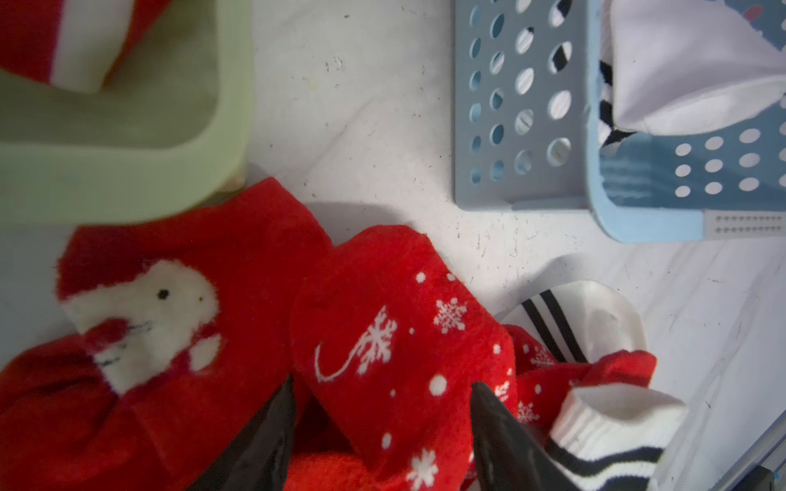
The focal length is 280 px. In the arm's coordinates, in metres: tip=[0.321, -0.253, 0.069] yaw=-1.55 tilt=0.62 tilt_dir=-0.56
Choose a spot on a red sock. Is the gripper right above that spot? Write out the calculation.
Red sock: pixel (382, 332)
Spot straight below the gripper: (381, 390)
Offset right in the picture ≈ 0.001 m
Offset up in the picture ≈ 0.018 m
Picture right, in the arm's axes = (cos(yaw), sin(yaw)) = (cos(-1.55), sin(-1.55)) = (0.021, -1.000)
Picture up, in the arm's axes = (-sin(yaw), cos(yaw)) = (1.000, 0.021)
Move = offset right × picture right + offset up × picture up = 0.001 × (0.021, -1.000) + 0.018 × (1.000, 0.021) = (0.018, -0.001) m
New position = tip + move = (0.321, -0.253) + (0.018, -0.001) = (0.339, -0.254) m
Distance to move = √(0.018² + (-0.001)²) = 0.018 m
Lined up (within 0.02 m)? 0.018 < 0.02, so yes
